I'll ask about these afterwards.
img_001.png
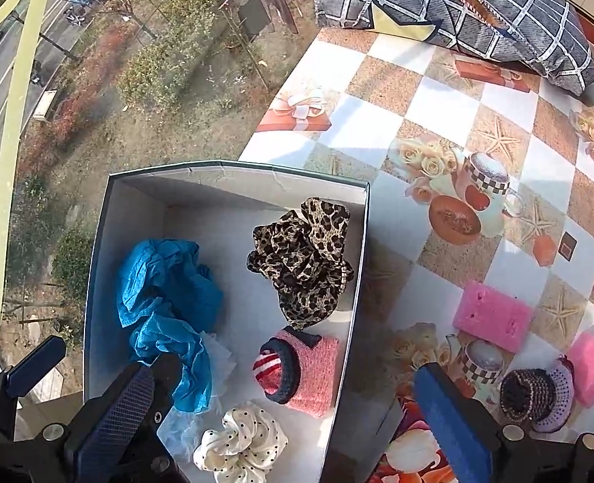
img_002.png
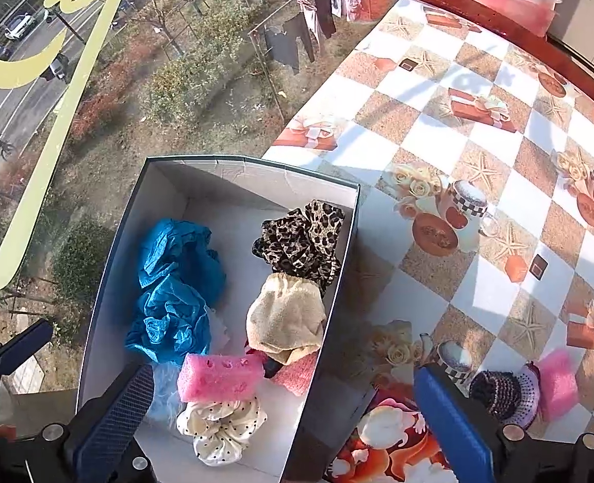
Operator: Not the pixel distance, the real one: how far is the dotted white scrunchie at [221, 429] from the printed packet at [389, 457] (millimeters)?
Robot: 166
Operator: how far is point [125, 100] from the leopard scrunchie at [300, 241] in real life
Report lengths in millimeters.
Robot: 1865
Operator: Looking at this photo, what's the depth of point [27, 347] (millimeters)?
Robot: 144
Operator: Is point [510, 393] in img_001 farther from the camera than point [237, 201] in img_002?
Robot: no
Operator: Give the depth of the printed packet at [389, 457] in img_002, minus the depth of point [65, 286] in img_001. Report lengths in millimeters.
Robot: -1064
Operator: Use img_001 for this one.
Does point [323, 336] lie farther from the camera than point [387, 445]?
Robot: yes
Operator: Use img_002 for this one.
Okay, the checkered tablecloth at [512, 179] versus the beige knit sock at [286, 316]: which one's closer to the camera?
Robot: beige knit sock
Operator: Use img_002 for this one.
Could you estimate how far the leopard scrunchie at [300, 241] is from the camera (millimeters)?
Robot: 294
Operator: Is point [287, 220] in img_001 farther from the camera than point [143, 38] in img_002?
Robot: no
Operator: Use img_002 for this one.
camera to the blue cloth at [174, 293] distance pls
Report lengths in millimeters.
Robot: 256
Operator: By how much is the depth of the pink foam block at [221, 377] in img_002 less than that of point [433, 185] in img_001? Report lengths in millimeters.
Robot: 39
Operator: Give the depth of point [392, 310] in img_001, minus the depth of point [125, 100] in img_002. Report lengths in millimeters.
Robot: -1321
